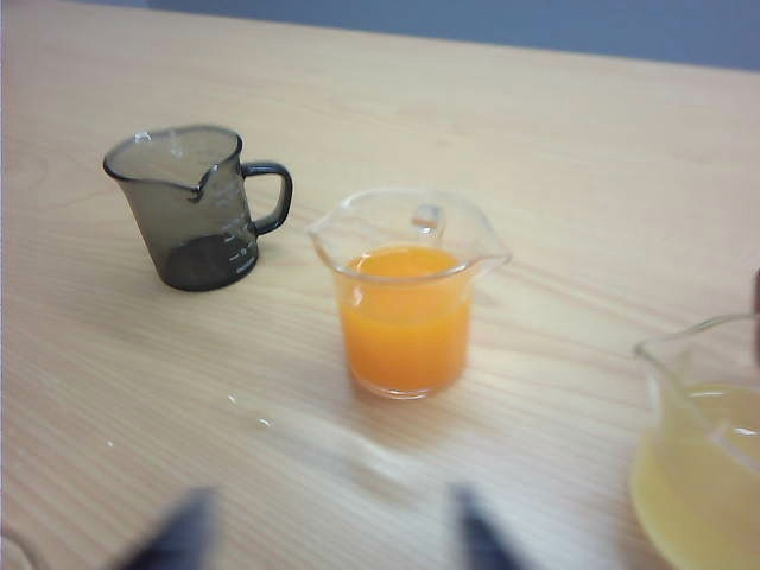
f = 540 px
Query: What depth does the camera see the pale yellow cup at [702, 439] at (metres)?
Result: 0.173
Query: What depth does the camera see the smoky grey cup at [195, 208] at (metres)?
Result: 0.230
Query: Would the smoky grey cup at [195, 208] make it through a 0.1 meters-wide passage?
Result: yep
